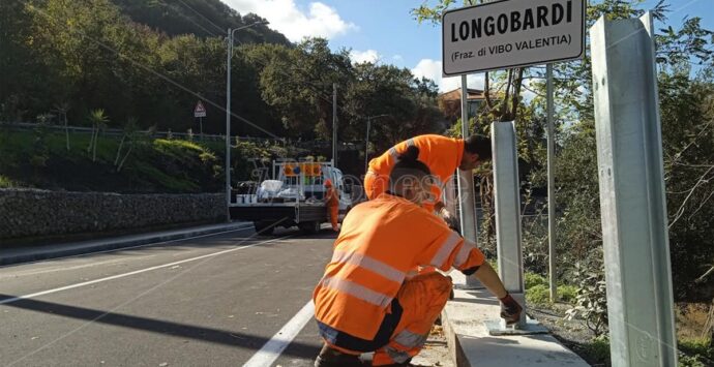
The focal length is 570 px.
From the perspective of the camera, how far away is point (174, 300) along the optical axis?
7203mm

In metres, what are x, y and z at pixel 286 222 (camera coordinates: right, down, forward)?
(-2.23, 1.23, 17.94)

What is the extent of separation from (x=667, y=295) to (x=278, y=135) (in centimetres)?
6541

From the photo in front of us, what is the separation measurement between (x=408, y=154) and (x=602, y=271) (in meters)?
1.86

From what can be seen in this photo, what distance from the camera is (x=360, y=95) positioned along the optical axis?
179 feet

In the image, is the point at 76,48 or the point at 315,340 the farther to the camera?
the point at 76,48

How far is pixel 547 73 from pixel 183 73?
55.0m

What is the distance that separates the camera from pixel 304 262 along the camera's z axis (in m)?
11.2

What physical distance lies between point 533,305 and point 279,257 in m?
7.27

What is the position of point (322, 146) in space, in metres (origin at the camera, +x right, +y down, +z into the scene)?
(-3.66, -3.93, 60.34)

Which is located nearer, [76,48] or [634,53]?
[634,53]

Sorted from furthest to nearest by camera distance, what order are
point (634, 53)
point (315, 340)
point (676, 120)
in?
point (676, 120), point (315, 340), point (634, 53)

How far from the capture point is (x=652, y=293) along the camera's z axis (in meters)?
2.12

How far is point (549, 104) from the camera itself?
531 cm

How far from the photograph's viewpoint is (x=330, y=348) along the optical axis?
3.17m

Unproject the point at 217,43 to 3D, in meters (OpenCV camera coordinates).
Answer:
(-15.19, -15.25, 62.34)

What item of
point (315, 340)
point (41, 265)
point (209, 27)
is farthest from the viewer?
point (209, 27)

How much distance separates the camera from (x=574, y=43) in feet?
13.7

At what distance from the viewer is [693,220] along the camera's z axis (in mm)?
8164

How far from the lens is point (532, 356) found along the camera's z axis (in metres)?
3.45

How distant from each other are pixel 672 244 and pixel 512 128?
5.50 meters

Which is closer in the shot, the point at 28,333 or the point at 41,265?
the point at 28,333

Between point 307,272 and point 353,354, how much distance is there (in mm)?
6768
